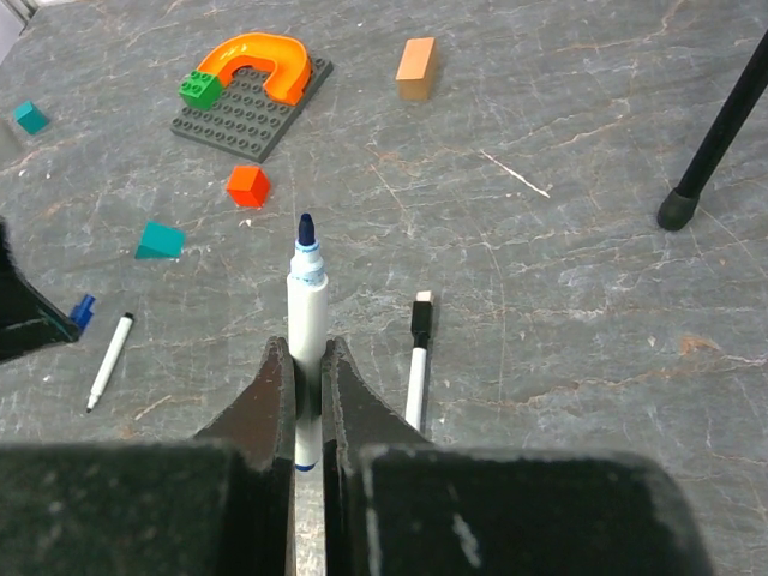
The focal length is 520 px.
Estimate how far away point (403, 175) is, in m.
0.423
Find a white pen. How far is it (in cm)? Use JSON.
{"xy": [120, 335], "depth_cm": 43.2}
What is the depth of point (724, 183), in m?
0.336
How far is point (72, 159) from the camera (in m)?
0.582
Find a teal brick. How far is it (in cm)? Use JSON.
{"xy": [162, 239], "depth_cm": 46.3}
